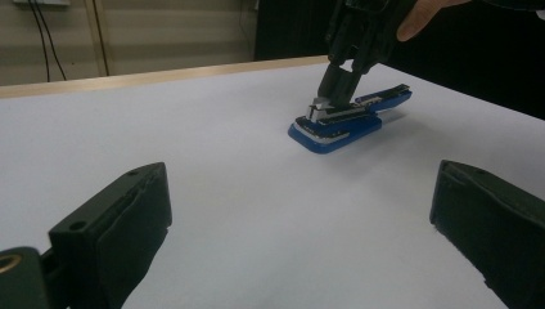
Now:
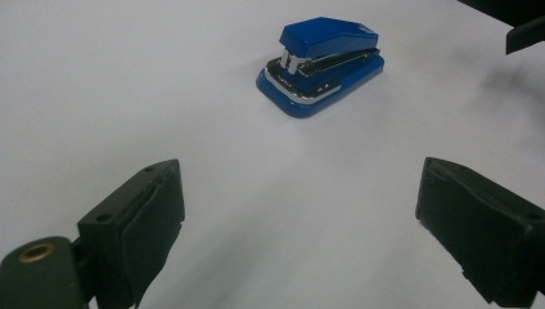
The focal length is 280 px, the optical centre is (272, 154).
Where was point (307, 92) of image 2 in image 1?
[326, 135]
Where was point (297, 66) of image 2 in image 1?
[317, 117]
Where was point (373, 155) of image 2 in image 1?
[378, 177]
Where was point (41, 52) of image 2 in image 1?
[143, 113]
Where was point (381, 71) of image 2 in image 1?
[380, 127]
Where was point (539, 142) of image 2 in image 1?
[517, 175]
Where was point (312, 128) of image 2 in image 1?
[331, 160]
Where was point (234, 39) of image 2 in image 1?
[269, 107]
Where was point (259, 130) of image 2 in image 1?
[292, 160]
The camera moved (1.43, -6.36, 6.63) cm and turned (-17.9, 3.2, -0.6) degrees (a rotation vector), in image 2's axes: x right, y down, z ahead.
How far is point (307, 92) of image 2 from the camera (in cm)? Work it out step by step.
Same point in image 1: (326, 135)
Lens distortion: small
Corrected for the turn = (326, 135) rotated by (17.9, -3.2, 0.6) degrees = (314, 43)
Shift in y = 43 - 92 = -49 px
Pixels from centre = 43 - 154 = -111 px
Depth = (focal length * move down - pixels from centre * move ahead) / shift = (280 * (-6.36) - (-111) * 6.63) / (-49) = (-1780.8 - (-735.93)) / (-49) = -1044.87 / (-49) = 21.3 cm
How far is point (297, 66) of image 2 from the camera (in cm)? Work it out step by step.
Same point in image 1: (317, 117)
Lens distortion: small
Corrected for the turn = (317, 117) rotated by (17.9, -3.2, 0.6) degrees = (305, 22)
Shift in y = 22 - 66 = -44 px
Pixels from centre = 22 - 154 = -132 px
Depth = (focal length * move down - pixels from centre * move ahead) / shift = (280 * (-6.36) - (-132) * 6.63) / (-44) = (-1780.8 - (-875.16)) / (-44) = -905.64 / (-44) = 20.6 cm
